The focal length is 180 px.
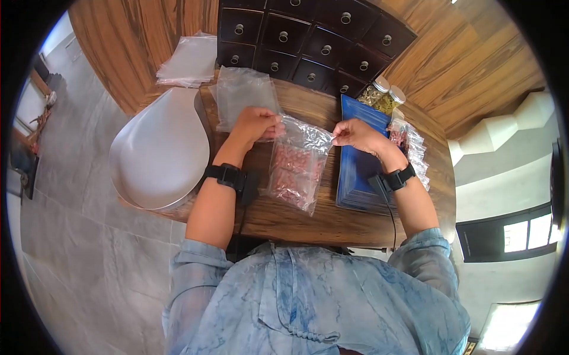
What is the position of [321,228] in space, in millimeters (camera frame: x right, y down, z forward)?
(77, 97, 383)

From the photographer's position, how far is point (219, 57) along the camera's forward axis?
0.361 meters

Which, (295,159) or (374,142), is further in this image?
(295,159)

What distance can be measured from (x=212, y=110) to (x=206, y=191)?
8.21 inches

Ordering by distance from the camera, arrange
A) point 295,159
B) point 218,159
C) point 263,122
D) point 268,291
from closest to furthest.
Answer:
point 268,291 → point 218,159 → point 263,122 → point 295,159

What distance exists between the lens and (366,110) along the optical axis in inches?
18.57

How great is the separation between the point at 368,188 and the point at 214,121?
1.302 ft

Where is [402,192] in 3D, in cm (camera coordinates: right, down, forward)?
(22.4, 1.7, 30.2)

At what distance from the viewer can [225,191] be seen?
30.4cm

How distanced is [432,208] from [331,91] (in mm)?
401

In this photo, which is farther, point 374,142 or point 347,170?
point 347,170

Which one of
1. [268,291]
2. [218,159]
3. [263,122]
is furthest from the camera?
[263,122]

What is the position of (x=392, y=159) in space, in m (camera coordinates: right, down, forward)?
(0.196, -0.045, 0.294)

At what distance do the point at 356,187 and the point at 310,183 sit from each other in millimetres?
126

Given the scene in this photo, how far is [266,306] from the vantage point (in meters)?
0.173

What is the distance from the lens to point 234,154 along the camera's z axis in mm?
300

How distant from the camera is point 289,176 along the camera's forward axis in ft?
1.173

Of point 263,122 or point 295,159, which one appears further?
point 295,159

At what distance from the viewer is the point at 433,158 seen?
0.540 m

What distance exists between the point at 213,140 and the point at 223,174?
11.0cm

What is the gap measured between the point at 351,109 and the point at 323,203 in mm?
273

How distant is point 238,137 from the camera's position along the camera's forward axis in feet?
0.986

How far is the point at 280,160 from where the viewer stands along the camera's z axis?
36.3 cm
